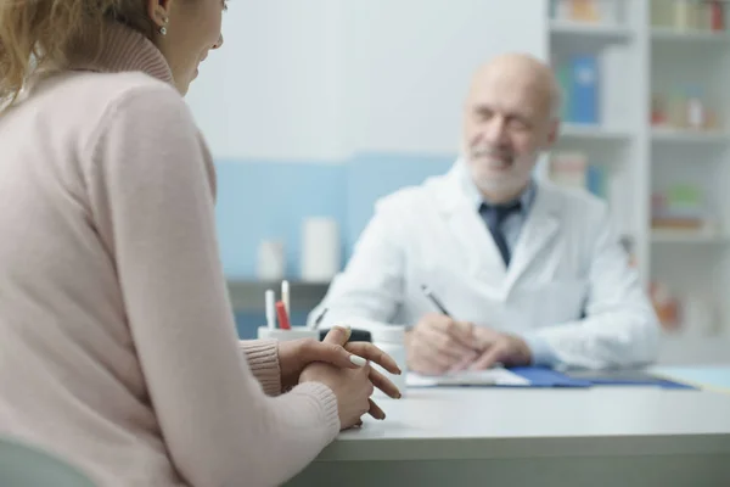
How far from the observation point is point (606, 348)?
2.04 metres

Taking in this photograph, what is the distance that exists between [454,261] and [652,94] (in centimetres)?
217

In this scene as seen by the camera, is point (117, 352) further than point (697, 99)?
No

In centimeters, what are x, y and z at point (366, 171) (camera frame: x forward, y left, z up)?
(334, -1, 28)

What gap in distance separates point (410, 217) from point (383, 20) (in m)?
1.16

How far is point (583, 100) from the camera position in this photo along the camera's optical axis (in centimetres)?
372

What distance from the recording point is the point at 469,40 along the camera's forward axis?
130 inches

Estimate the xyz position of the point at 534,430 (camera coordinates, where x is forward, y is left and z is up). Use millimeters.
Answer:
(1092, -211, -232)

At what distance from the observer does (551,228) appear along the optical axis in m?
2.38

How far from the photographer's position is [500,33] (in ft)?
10.9

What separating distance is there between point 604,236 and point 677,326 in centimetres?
177

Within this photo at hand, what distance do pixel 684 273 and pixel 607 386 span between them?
2.72 m

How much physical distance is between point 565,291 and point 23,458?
1.98m

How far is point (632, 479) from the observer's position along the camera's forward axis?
44.8 inches

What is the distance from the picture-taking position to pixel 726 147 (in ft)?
13.2

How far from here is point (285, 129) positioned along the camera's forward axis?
143 inches

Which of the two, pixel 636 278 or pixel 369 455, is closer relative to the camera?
pixel 369 455

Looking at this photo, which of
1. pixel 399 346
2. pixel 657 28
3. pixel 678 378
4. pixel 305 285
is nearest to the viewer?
pixel 399 346

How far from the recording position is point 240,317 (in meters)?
3.38

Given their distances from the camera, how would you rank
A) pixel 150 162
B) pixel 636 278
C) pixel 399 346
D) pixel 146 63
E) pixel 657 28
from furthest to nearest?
pixel 657 28 > pixel 636 278 > pixel 399 346 > pixel 146 63 > pixel 150 162

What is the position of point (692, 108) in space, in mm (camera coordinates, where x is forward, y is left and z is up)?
(3975, -1482, 608)

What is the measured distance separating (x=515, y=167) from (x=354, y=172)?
1.10 meters
